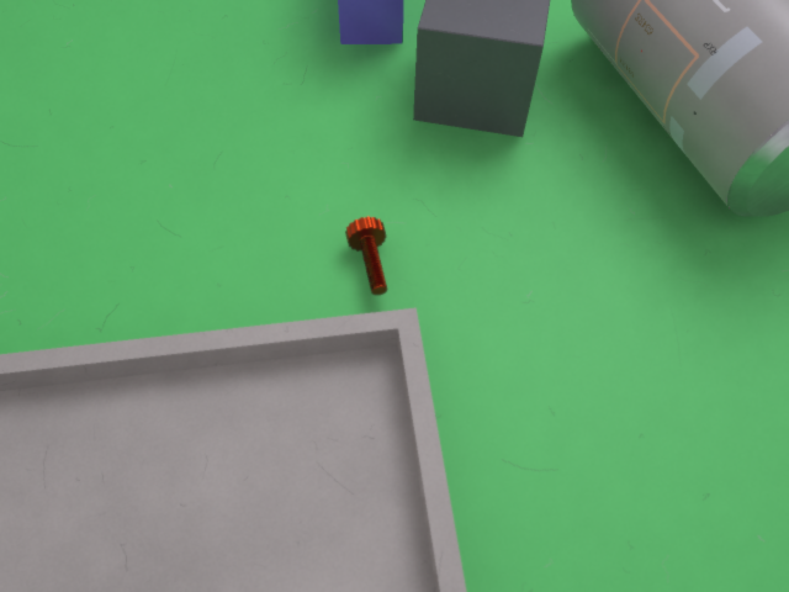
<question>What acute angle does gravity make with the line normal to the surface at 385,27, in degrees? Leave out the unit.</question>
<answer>90</answer>
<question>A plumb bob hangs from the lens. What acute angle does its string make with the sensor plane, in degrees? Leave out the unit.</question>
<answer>58</answer>
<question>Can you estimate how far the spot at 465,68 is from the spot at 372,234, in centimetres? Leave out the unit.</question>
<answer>7</answer>
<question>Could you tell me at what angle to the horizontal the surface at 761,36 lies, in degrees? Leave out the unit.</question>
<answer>28</answer>
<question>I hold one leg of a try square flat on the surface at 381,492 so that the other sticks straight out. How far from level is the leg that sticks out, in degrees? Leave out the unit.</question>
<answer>90</answer>
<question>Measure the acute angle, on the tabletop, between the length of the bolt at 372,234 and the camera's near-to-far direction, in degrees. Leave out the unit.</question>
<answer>13</answer>
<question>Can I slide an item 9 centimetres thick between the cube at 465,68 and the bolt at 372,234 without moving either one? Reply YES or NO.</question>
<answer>NO.</answer>
